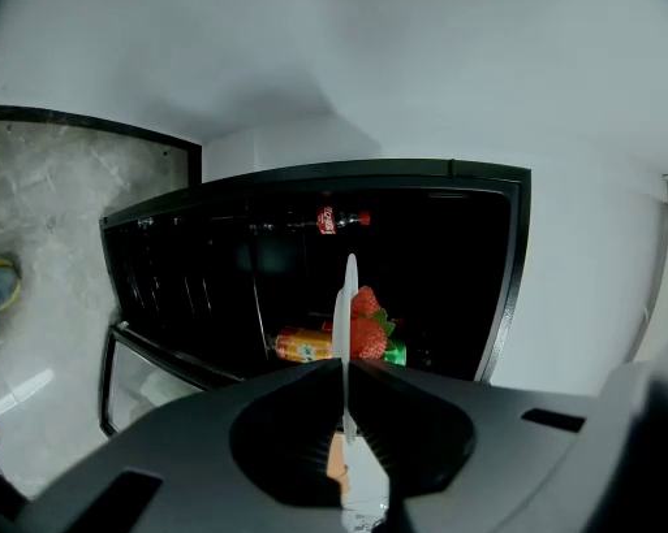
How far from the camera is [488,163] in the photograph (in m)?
0.167

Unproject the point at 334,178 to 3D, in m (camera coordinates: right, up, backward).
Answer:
(0.000, 0.101, -0.212)

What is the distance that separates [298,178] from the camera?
0.221 metres

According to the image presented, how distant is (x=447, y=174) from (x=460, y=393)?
0.210 meters

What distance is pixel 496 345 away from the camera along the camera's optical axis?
22.3cm

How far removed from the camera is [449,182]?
184 millimetres

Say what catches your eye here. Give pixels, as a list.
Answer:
- strawberries (367, 325)
- plate (348, 300)

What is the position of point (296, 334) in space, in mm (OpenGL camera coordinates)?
(-76, -138, -382)

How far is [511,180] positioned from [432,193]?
0.096 m

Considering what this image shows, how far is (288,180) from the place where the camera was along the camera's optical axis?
0.224 metres

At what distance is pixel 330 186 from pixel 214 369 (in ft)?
1.447

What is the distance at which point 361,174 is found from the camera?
0.670 ft

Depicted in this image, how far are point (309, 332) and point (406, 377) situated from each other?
0.341 metres

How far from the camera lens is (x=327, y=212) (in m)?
0.333

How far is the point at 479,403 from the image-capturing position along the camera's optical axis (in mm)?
42
